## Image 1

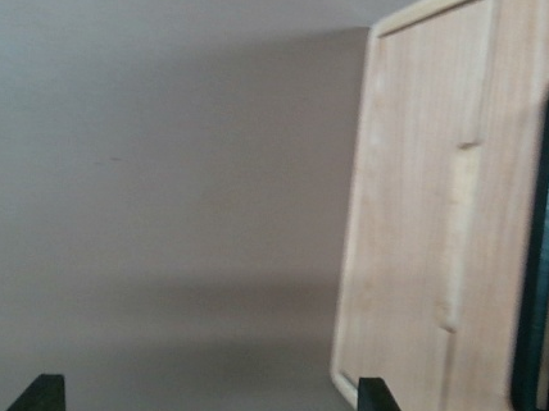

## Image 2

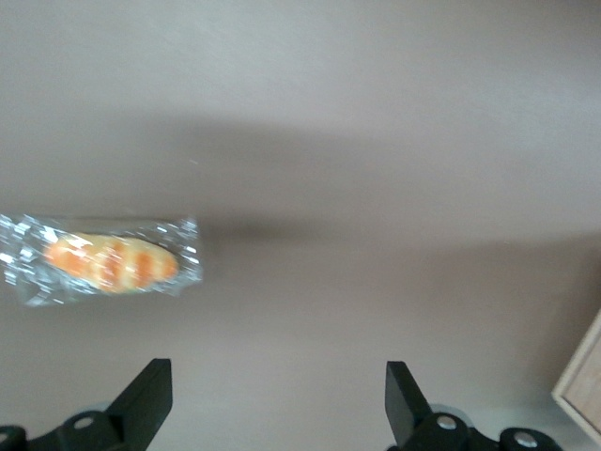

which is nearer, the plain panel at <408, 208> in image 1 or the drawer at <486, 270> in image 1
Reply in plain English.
The drawer is closest.
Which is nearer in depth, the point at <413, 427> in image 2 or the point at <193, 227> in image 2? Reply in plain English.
The nearer one is the point at <413, 427> in image 2.
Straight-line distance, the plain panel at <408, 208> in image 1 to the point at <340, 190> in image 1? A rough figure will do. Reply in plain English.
Approximately 10 centimeters.
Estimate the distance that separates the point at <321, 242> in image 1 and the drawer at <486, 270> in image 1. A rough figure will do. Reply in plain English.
Around 19 centimeters, point to point.
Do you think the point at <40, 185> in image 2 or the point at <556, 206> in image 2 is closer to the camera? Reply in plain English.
The point at <40, 185> in image 2 is nearer.
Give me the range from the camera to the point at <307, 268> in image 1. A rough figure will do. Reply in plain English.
It's 46 centimeters away.
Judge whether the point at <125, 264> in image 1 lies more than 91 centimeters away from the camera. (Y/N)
N
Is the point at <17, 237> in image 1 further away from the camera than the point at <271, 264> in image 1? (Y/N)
N
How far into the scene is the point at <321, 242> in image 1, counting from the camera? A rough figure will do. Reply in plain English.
About 46 centimeters.
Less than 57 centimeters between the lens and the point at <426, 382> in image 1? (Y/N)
Y
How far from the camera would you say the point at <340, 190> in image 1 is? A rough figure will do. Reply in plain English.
46 centimeters, roughly.
